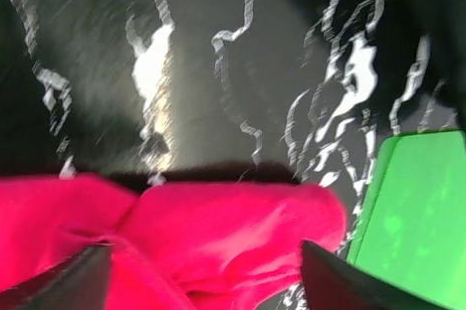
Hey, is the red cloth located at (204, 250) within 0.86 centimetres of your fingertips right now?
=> no
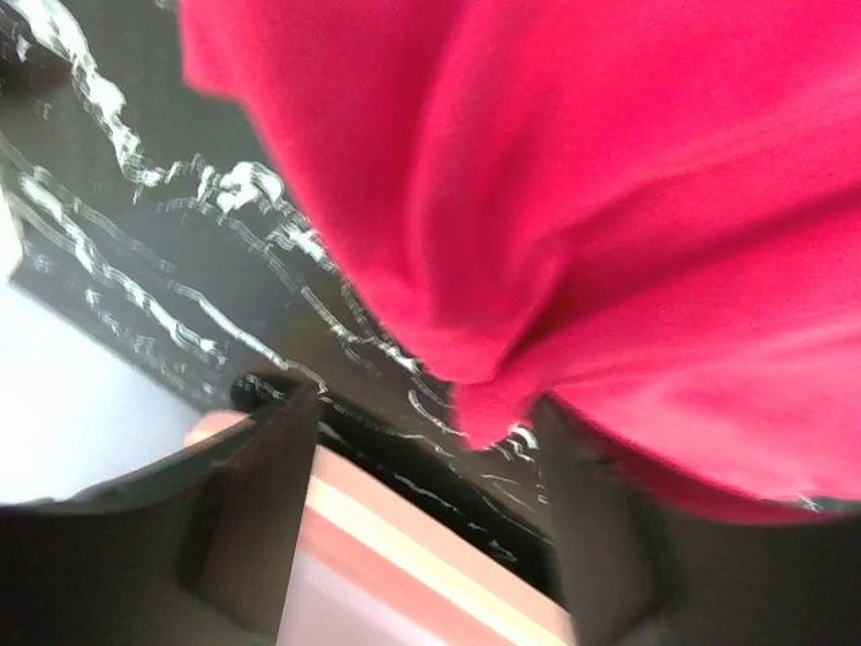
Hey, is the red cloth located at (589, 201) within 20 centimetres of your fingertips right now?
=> yes
